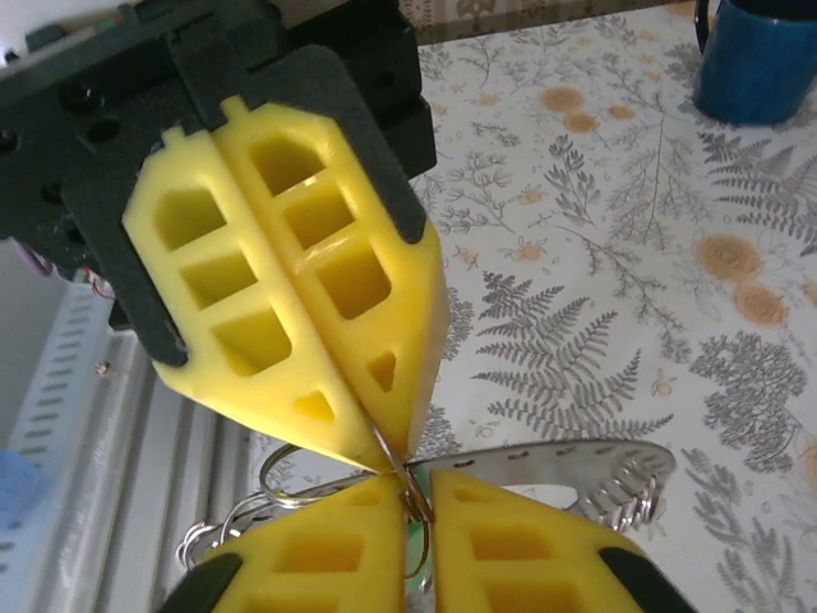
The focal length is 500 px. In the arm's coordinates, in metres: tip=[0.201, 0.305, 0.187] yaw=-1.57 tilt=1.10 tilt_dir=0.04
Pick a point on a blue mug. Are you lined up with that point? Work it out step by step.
Blue mug: at (758, 69)
Going straight down, the gripper lands at: (448, 611)
Offset right in the picture ~ 0.255 m
Offset up in the picture ~ 0.333 m
Picture right, in the arm's axes = (cos(yaw), sin(yaw)) = (cos(-1.57), sin(-1.57)) = (0.001, -1.000)
Picture up, in the arm's axes = (-sin(yaw), cos(yaw)) = (1.000, 0.001)
Move = offset right * picture right + offset up * picture up = 0.255 * (0.001, -1.000) + 0.333 * (1.000, 0.001) = (0.333, -0.255) m
Goal = tip + move = (0.201, 0.305) + (0.333, -0.255) = (0.534, 0.050) m
Length of the move = sqrt(0.333**2 + (-0.255)**2) = 0.419 m
Lined up (within 0.02 m)? 0.419 >= 0.02, so no
